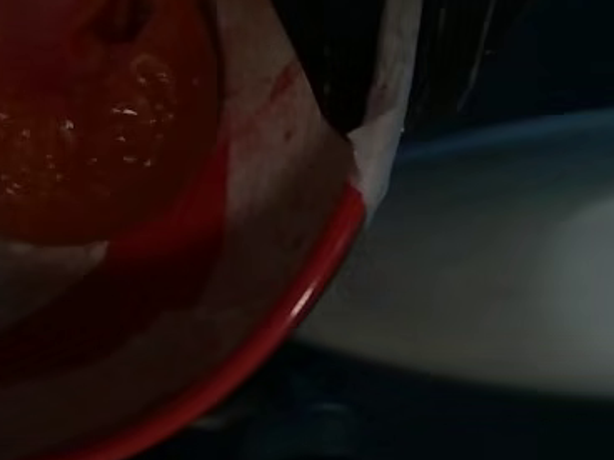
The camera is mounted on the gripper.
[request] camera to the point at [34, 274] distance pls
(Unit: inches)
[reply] 5.5
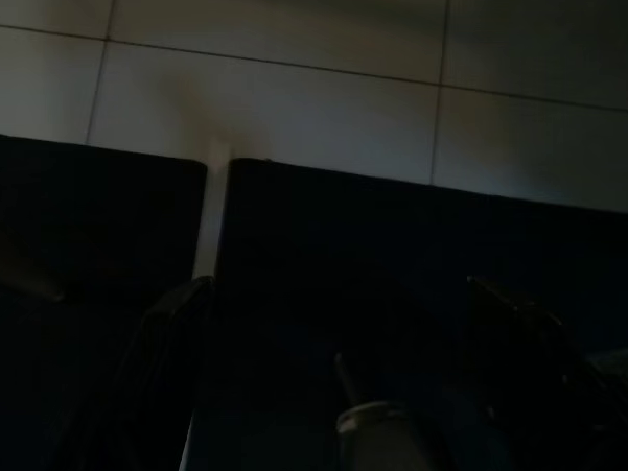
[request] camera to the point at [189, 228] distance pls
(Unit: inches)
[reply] 23.3
